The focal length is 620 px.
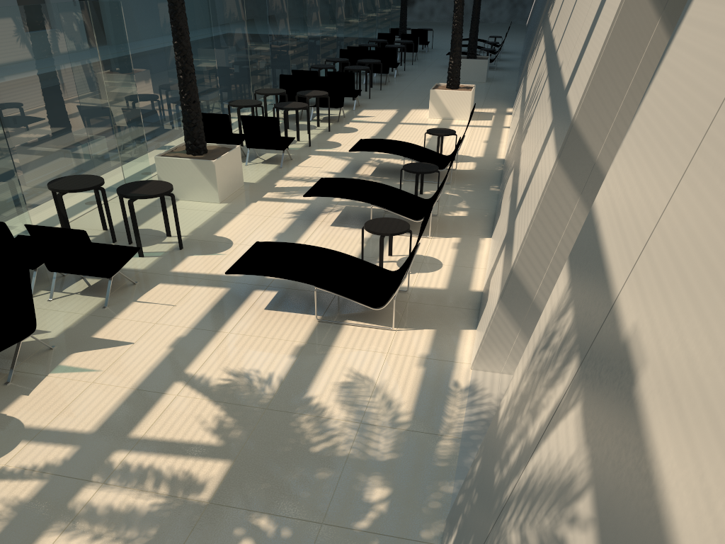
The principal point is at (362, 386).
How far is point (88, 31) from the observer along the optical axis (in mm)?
8716

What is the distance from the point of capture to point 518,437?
110 inches

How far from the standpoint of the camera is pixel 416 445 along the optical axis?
191 inches

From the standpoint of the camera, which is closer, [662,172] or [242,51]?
[662,172]

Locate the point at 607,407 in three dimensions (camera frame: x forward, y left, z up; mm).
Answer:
(1764, -701, -59)

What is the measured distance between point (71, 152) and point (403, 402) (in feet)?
21.6

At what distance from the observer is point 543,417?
2.46 meters

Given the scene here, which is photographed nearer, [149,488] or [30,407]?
[149,488]

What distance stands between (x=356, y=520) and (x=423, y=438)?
40.6 inches

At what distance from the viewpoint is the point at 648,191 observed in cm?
206

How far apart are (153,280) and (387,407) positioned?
145 inches

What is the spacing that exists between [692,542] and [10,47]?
907 centimetres

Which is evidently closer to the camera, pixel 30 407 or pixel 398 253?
pixel 30 407

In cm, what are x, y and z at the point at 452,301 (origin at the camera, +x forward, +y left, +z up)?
(691, -100, 96)

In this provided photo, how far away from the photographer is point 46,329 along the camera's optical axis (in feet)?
20.7

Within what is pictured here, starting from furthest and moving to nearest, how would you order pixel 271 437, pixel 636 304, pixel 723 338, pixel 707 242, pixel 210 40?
pixel 210 40, pixel 271 437, pixel 636 304, pixel 707 242, pixel 723 338

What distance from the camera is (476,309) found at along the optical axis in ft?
22.2

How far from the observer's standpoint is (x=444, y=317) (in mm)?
6592

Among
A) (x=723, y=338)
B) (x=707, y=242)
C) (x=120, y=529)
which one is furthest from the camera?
(x=120, y=529)

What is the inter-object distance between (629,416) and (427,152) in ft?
34.0

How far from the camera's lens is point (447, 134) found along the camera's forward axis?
1146 centimetres

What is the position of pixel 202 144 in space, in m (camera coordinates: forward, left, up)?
(9.65, 2.51, 3.79)

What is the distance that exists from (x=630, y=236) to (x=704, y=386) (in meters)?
1.00
